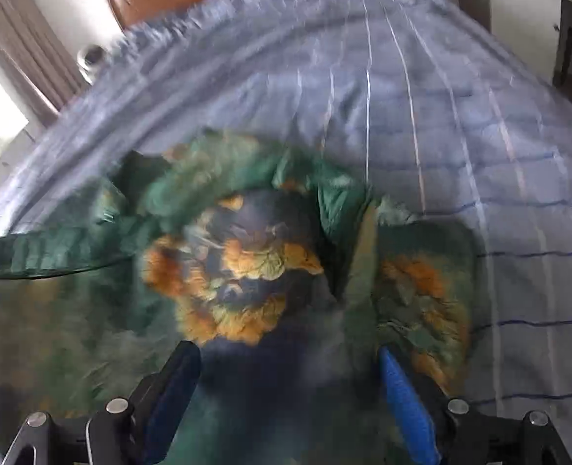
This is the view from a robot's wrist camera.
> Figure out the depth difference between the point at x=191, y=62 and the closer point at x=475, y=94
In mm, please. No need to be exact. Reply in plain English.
By about 394 mm.
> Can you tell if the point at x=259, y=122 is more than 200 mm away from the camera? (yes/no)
yes
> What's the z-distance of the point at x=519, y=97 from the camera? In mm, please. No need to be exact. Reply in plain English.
That's 232 mm.
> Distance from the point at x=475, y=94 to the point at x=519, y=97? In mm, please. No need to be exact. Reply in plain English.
Around 56 mm, point to point.
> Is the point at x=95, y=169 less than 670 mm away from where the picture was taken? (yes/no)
yes
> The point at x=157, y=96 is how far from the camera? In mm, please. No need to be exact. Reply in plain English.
551 mm or so.
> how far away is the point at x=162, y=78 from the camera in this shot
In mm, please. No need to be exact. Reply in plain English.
Estimated at 639 mm.
